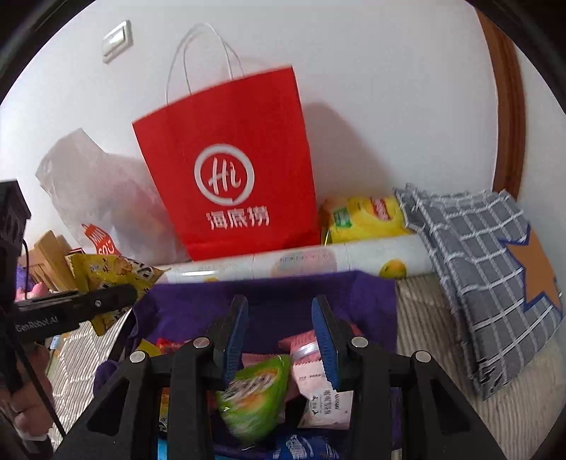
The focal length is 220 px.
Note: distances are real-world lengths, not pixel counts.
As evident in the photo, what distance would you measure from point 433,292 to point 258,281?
24.3 cm

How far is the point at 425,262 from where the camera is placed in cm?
24.8

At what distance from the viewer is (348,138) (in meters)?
0.330

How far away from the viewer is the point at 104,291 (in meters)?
0.124

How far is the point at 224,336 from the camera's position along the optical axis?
0.271 feet

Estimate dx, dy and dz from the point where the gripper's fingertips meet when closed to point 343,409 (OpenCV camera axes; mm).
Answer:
(52, 99, 8)

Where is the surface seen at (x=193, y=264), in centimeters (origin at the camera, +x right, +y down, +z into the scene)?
(-12.8, 2.8, 30.9)

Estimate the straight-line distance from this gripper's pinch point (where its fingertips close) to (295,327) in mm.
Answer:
132

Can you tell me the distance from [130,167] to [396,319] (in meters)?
0.549

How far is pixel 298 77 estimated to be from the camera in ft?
0.905

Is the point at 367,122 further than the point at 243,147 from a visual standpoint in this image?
Yes

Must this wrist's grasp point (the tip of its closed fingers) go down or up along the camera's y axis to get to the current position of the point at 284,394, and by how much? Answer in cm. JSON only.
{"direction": "down", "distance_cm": 8.8}

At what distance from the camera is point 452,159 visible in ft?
1.021

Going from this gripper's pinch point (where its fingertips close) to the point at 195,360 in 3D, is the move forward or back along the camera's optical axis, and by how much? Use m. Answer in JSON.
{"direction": "back", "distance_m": 0.063}

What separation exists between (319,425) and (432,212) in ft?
0.902

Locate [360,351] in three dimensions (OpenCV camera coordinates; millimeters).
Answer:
(30, 39, 70)

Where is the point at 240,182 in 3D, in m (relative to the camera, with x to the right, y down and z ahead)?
(-0.049, -0.082, 0.268)

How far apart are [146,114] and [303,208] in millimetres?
367

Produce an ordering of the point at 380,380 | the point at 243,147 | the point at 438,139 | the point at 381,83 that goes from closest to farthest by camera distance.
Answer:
the point at 380,380 → the point at 243,147 → the point at 381,83 → the point at 438,139

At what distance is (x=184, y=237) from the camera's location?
1.123 feet

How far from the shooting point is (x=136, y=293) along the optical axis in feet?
0.492

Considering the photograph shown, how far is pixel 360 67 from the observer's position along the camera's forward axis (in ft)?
0.816

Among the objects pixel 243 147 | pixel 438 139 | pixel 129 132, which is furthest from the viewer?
pixel 129 132

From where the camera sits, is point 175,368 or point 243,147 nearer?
point 175,368

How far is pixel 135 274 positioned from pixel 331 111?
0.358 meters

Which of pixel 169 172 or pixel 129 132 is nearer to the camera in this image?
pixel 169 172

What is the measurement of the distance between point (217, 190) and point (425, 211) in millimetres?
278
